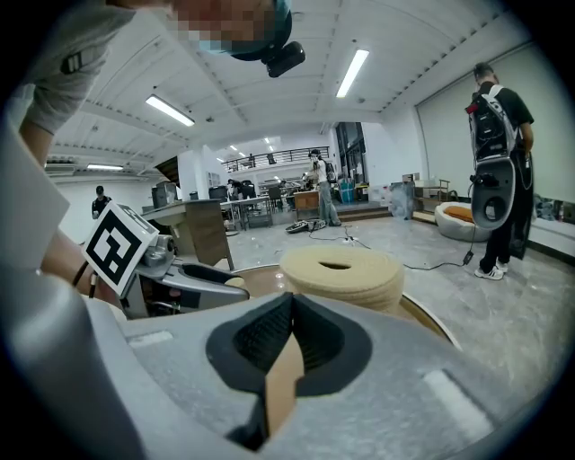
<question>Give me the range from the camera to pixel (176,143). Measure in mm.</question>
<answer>2935 millimetres</answer>
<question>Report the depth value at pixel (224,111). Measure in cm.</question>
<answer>248 centimetres</answer>
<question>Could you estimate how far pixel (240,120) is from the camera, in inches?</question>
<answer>112 inches</answer>
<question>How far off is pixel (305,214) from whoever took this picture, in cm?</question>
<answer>364 centimetres</answer>
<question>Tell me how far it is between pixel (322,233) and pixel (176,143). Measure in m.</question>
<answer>4.79 metres</answer>
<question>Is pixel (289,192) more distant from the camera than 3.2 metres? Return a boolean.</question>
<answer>true</answer>
